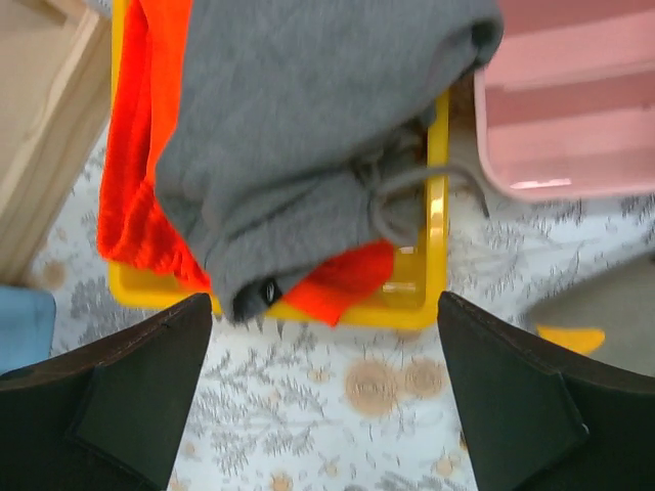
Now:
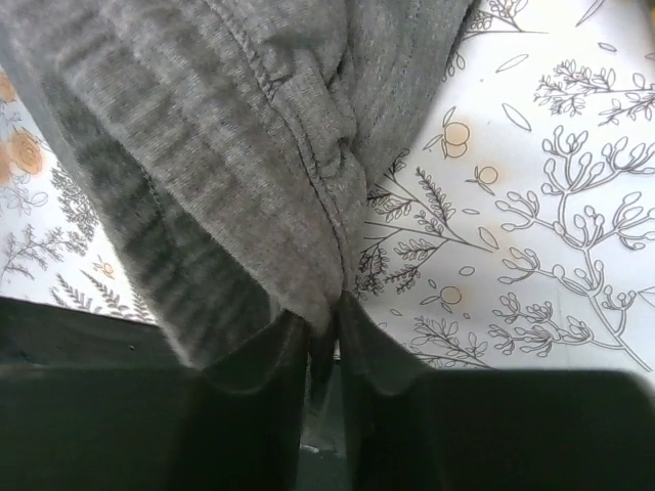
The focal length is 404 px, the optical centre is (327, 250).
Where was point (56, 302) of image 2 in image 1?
out of view
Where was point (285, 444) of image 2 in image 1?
on the gripper
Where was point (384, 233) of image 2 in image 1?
out of view
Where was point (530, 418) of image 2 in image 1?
on the gripper
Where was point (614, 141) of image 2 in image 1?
out of view
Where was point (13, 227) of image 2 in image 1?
out of view
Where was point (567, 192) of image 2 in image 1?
out of view
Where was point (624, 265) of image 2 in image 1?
out of view
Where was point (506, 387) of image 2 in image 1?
on the gripper
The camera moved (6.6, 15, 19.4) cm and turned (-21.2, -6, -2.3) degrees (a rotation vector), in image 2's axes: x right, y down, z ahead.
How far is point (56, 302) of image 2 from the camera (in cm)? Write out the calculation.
In image 1: out of view, so can't triangulate
Estimated depth ≈ 30.5 cm
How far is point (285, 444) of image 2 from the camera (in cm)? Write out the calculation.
In image 1: it moves with the camera, so can't triangulate
Estimated depth ≈ 7.1 cm
